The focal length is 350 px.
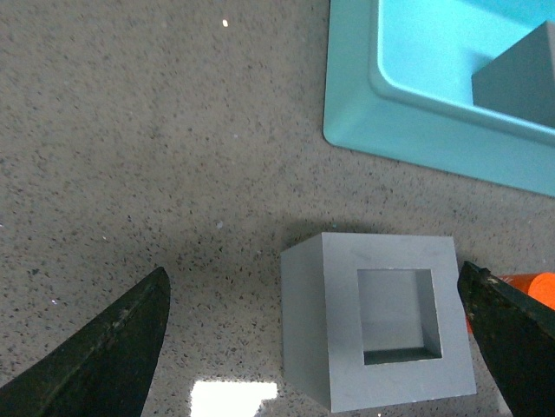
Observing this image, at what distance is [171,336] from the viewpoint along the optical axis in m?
0.227

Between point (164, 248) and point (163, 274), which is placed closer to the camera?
point (163, 274)

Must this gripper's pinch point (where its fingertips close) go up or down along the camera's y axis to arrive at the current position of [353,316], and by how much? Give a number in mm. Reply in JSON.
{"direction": "down", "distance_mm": 36}

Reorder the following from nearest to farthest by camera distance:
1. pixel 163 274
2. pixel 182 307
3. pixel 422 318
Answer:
pixel 163 274, pixel 422 318, pixel 182 307

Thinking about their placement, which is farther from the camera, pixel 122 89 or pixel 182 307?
pixel 122 89

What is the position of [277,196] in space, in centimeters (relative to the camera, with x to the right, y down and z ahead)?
(0.0, -1.3, 27.4)

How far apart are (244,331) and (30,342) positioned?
13.0 cm

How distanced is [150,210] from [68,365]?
7.43 inches

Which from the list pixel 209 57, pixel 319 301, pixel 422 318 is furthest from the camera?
pixel 209 57

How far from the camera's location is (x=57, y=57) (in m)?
0.253

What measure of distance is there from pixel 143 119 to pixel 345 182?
168mm

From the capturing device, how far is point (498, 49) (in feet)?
1.315

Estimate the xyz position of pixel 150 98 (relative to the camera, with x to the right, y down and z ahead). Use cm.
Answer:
(-9.7, -8.8, 26.5)

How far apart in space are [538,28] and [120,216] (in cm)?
38.5

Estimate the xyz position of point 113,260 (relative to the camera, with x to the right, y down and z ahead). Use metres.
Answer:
(-0.109, 0.031, 0.229)

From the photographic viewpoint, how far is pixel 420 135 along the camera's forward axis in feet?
0.841

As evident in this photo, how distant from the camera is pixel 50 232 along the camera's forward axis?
223 mm

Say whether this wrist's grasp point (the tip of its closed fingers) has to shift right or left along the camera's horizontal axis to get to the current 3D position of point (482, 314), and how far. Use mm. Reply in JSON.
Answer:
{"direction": "right", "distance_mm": 44}

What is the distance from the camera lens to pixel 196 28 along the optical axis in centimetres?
29.3

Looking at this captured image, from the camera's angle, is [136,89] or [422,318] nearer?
[422,318]

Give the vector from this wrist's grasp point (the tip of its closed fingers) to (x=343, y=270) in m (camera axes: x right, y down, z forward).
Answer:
(0.026, 0.012, 0.086)

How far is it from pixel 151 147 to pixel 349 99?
14.8cm

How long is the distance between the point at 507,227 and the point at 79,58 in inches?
15.93

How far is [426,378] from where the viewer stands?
18.6 centimetres

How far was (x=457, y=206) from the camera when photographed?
324mm

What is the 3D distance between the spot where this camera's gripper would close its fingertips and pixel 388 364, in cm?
11.1

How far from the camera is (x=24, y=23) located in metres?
0.252
